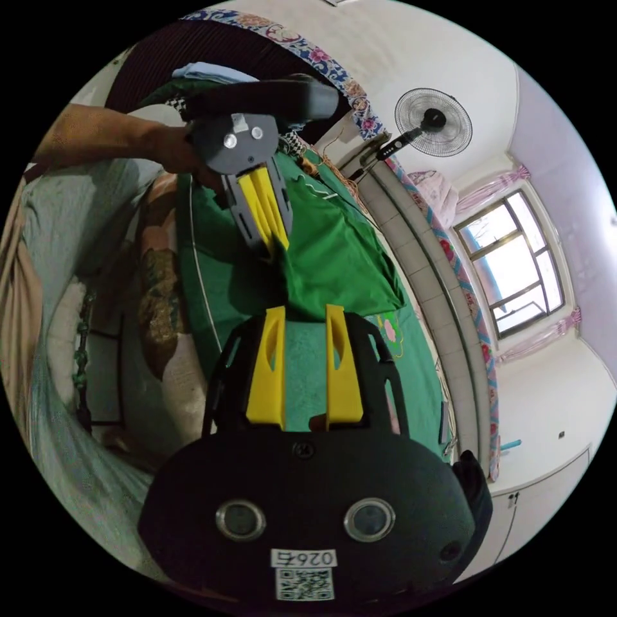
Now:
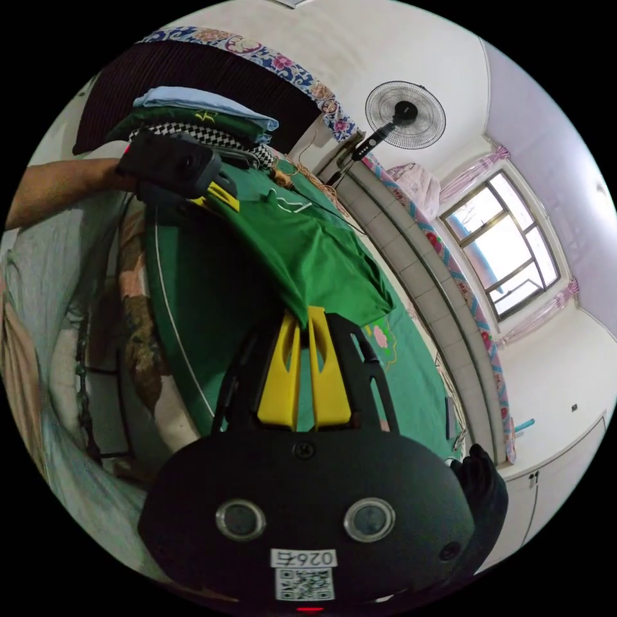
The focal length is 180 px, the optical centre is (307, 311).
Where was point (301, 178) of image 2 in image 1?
[325, 169]
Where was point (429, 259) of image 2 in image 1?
[439, 266]
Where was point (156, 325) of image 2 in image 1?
[180, 280]
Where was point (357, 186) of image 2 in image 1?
[377, 185]
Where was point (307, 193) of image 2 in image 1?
[331, 184]
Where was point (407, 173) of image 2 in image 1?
[427, 179]
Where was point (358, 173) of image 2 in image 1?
[381, 173]
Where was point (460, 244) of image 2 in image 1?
[470, 257]
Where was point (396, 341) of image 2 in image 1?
[403, 338]
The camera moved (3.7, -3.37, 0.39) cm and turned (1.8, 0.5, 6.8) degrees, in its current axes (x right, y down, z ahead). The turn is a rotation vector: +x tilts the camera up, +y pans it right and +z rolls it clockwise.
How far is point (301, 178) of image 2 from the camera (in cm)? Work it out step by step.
Match in image 1: (325, 169)
Lens distortion: too large to triangulate
Depth ≈ 85.7 cm
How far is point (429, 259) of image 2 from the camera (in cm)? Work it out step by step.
Match in image 1: (439, 266)
Lens distortion: too large to triangulate
Depth ≈ 127.9 cm
